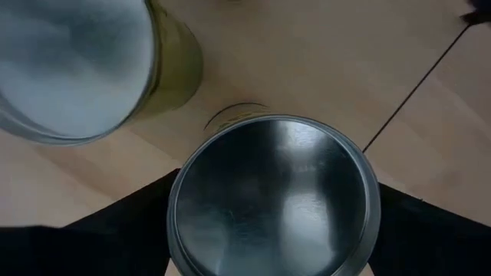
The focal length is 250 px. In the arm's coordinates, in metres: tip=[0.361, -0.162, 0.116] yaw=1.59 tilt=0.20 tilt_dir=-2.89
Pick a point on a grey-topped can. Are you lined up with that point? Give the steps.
Grey-topped can: pixel (272, 199)
Going straight down, the gripper lands at: (270, 183)
Offset right in the picture ≈ 0.000 m
Offset up in the picture ≈ 0.003 m
Picture right, in the arm's axes = (cos(yaw), sin(yaw)) = (cos(1.59), sin(1.59)) = (-0.019, 1.000)
Picture up, in the arm's axes = (-sin(yaw), cos(yaw)) = (-1.000, -0.019)
Move = offset right * picture right + offset up * picture up = 0.000 * (-0.019, 1.000) + 0.003 * (-1.000, -0.019) = (-0.003, 0.000) m
Goal = tip + move = (0.361, -0.162) + (-0.003, 0.000) = (0.358, -0.162) m
Length of the move = sqrt((-0.003)^2 + 0.000^2) = 0.003 m
Lined up (within 0.02 m)? 0.003 < 0.02, so yes
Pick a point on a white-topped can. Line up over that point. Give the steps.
White-topped can: pixel (69, 61)
Going straight down, the gripper lands at: (270, 183)
Offset right in the picture ≈ -0.068 m
Offset up in the picture ≈ 0.049 m
Picture right, in the arm's axes = (cos(yaw), sin(yaw)) = (cos(1.59), sin(1.59)) = (-0.019, 1.000)
Picture up, in the arm's axes = (-sin(yaw), cos(yaw)) = (-1.000, -0.019)
Move = offset right * picture right + offset up * picture up = -0.068 * (-0.019, 1.000) + 0.049 * (-1.000, -0.019) = (-0.048, -0.069) m
Goal = tip + move = (0.361, -0.162) + (-0.048, -0.069) = (0.313, -0.231) m
Length of the move = sqrt((-0.048)^2 + (-0.069)^2) = 0.084 m
Lined up before the move (within 0.02 m)? 0.084 >= 0.02, so no
